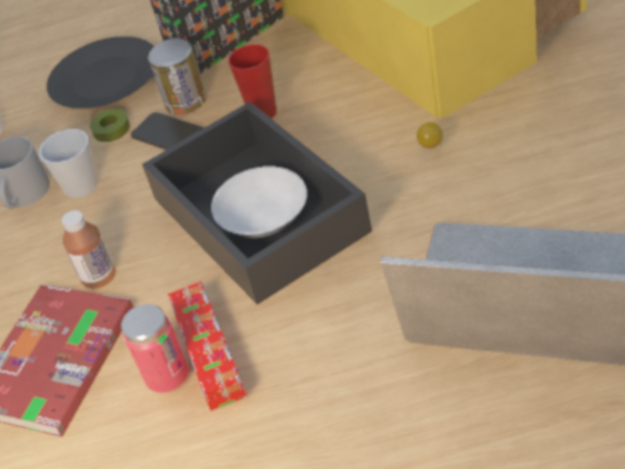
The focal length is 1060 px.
**How far is the phone at (x=164, y=131) from me, looking through this camera?
A) 6 ft
B) 4 ft
C) 8 ft**
A

**I need to know: is the box at (x=206, y=347) over 2.9 ft from the camera?
A) Yes
B) No**
A

**Tell me the distance from the viewpoint to the cup at (x=73, y=171).
A) 5 ft
B) 3 ft**
A

